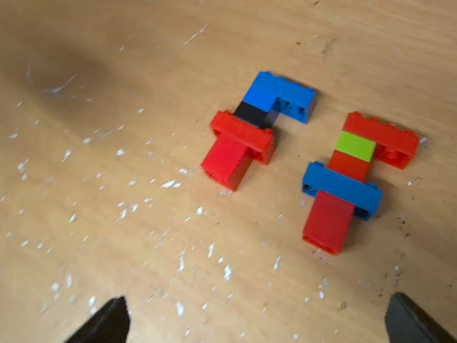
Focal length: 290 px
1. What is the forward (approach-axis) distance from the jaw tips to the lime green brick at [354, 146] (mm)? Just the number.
164
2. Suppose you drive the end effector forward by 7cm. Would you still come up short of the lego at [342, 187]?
yes
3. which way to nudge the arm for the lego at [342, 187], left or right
right
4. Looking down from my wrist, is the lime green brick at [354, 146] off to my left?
no
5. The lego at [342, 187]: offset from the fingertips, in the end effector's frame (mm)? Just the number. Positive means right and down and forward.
76, 45, 138
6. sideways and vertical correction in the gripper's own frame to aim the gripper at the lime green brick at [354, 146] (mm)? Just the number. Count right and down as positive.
89, 23
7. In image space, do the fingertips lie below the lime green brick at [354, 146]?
yes
